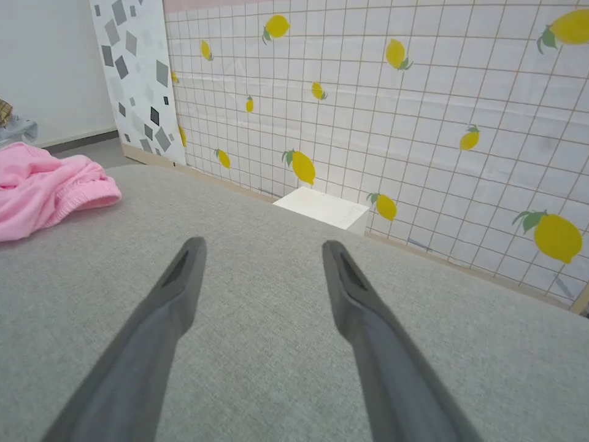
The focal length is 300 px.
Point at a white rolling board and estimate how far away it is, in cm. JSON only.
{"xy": [339, 212], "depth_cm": 78.8}
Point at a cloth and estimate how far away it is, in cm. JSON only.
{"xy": [6, 198], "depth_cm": 28.8}
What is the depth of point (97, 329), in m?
0.201
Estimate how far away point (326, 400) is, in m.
0.158
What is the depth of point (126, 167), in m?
0.530
